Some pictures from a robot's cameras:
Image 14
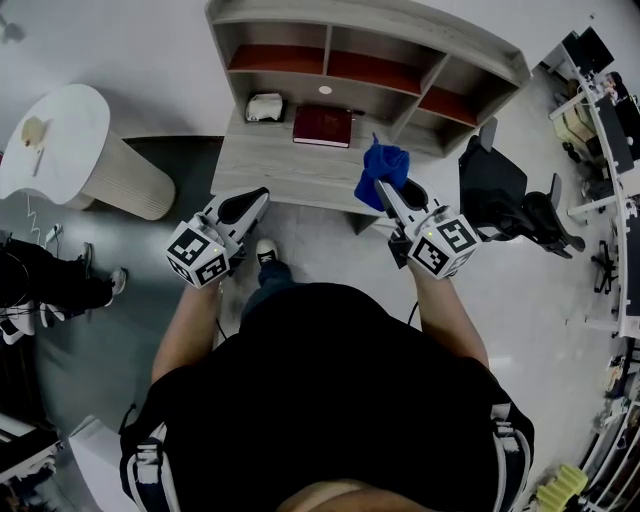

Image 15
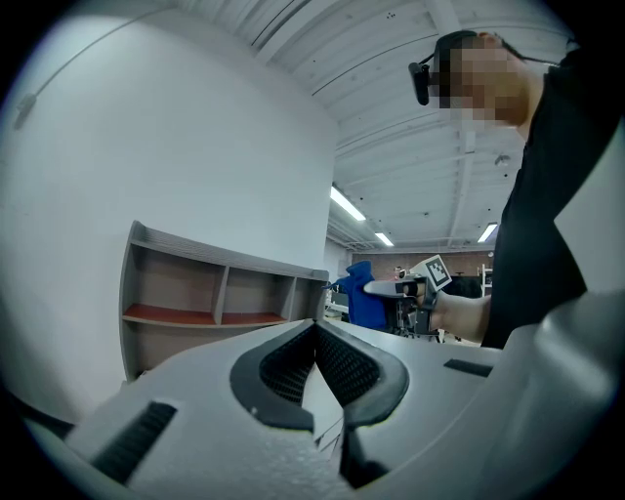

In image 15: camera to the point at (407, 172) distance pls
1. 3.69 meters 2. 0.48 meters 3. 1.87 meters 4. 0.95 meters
3
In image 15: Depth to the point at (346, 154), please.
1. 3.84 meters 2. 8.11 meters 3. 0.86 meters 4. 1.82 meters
4
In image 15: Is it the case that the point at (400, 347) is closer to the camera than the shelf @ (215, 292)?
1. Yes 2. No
1
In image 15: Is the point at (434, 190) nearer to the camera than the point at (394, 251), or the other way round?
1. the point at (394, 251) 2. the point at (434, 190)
2
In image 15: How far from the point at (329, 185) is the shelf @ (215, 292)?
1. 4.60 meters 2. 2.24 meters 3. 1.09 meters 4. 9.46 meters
3
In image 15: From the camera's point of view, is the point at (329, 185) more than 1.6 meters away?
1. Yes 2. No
2
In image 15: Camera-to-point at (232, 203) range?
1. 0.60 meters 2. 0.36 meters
1
